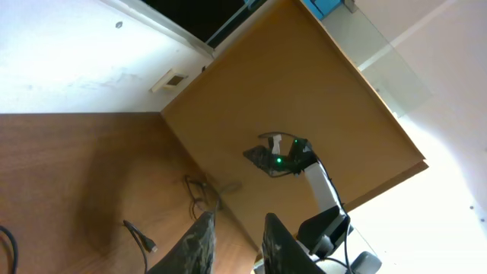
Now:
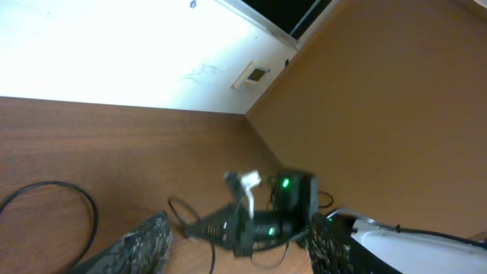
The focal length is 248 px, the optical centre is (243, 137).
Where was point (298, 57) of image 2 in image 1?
[214, 64]
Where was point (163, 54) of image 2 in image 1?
[80, 66]
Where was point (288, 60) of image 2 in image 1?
[204, 67]
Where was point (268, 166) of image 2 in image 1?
[183, 165]
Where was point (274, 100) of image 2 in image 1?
[190, 102]
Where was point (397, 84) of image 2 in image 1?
[291, 103]
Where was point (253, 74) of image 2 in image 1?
[172, 80]
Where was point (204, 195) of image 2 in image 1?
[125, 204]
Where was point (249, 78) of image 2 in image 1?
[168, 83]
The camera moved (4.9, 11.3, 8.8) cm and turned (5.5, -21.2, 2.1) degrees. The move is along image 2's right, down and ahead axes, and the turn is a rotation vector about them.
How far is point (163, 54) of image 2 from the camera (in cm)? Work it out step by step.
Match in image 1: (80, 66)
Lens distortion: small
Corrected for the turn = (80, 66) rotated by (-5.5, 21.2, -2.1) degrees = (190, 103)
Disparity in y = 103 − 54 = 49 px
Pixels from centre = 103 − 137 = -34 px
Depth = (focal length × move down − pixels from centre × move ahead) ÷ disparity = (248 × 11.3 − (-34) × 8.8) ÷ 49 = (2802.4 − (-299.2)) ÷ 49 = 3101.6 ÷ 49 = 63.3 cm
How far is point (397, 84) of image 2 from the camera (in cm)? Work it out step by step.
Match in image 1: (291, 103)
Lens distortion: small
Corrected for the turn = (291, 103) rotated by (-5.5, 21.2, -2.1) degrees = (397, 120)
Disparity in y = 120 − 84 = 36 px
Pixels from centre = 120 − 137 = -17 px
Depth = (focal length × move down − pixels from centre × move ahead) ÷ disparity = (248 × 11.3 − (-17) × 8.8) ÷ 36 = (2802.4 − (-149.6)) ÷ 36 = 2952 ÷ 36 = 82.0 cm
